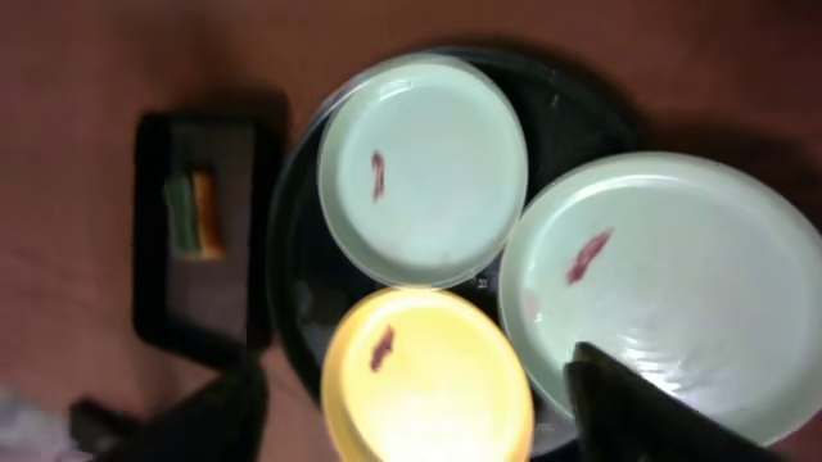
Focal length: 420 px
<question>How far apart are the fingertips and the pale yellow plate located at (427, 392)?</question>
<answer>The gap is 0.279 m.</answer>
